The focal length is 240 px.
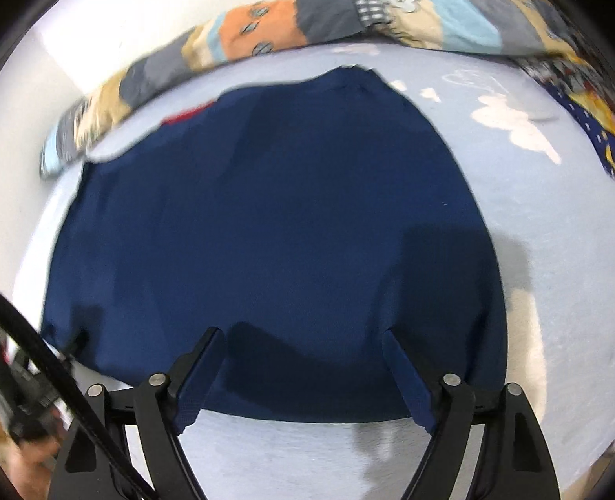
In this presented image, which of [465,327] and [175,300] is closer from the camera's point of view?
[465,327]

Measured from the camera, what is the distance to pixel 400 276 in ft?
0.40

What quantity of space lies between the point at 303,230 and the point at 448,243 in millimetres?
87

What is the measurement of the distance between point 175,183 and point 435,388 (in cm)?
24.2

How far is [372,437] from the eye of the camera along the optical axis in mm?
95

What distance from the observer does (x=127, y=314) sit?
0.495ft

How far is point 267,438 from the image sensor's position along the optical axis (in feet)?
0.34

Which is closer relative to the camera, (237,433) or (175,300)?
(237,433)

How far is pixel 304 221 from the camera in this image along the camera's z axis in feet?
0.48

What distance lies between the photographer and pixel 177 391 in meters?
0.06

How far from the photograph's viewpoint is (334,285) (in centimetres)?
12.7

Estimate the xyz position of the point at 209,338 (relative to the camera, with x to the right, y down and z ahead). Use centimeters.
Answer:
(-4.5, 4.0, 9.9)

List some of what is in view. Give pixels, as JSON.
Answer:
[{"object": "black cable", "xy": [53, 371]}]

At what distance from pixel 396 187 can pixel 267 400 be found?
0.482ft

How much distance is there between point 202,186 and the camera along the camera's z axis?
184 mm

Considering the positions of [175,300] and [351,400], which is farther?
[175,300]

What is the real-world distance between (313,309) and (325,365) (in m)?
0.03

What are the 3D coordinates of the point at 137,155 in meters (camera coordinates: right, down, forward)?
(-0.240, -0.140, 0.263)
